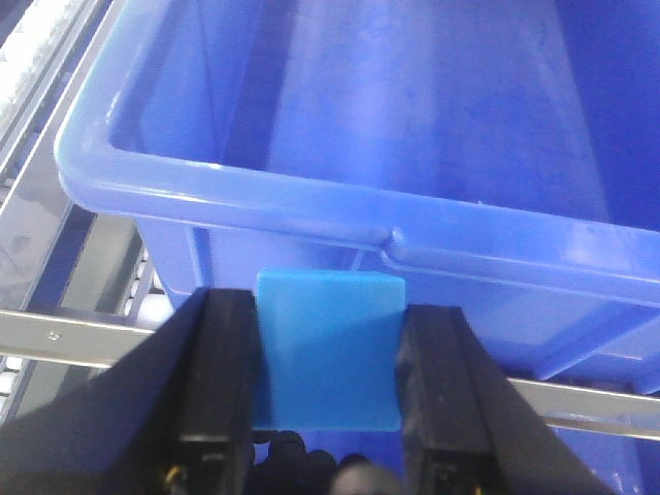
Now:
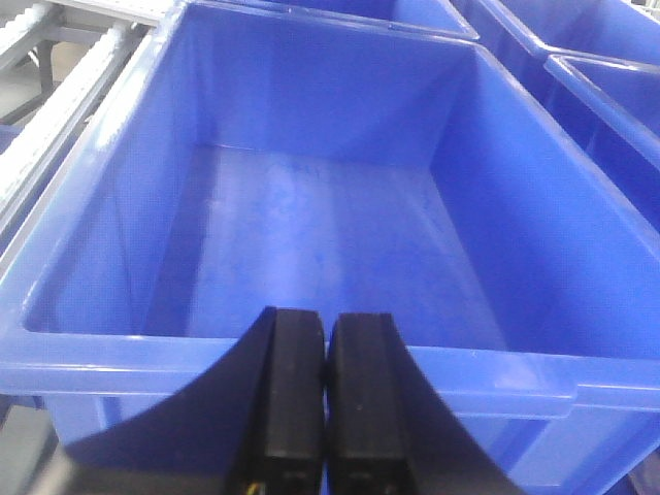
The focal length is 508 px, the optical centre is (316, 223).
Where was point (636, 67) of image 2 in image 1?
out of view
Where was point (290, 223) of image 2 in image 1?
[382, 50]
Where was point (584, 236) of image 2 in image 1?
out of view
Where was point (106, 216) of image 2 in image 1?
[189, 21]
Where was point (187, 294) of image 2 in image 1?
[267, 120]
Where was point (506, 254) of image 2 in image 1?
[635, 110]
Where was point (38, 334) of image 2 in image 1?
[124, 153]
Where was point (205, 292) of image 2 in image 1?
[286, 120]
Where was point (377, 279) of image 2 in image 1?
[473, 125]
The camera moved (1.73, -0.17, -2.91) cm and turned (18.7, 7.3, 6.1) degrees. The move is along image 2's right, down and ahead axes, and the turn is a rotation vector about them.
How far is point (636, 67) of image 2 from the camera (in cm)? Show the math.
Match in image 1: out of view, so can't triangulate
Depth by eye: about 64.7 cm
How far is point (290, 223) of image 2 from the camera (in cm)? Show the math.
Match in image 1: (382, 50)
Lens distortion: small
Without the rotation = (382, 50) rotated by (-18.7, -7.3, -6.1) degrees = (306, 220)
Disparity in x = 306 - 290 = 16 px
Pixels from centre = 306 - 316 = -10 px
Depth = (focal length * move right - pixels from centre * move ahead) / disparity = (508 * 1.73 - (-10) * (-2.91)) / 16 = (878.84 - 29.1) / 16 = 849.74 / 16 = 53.1 cm
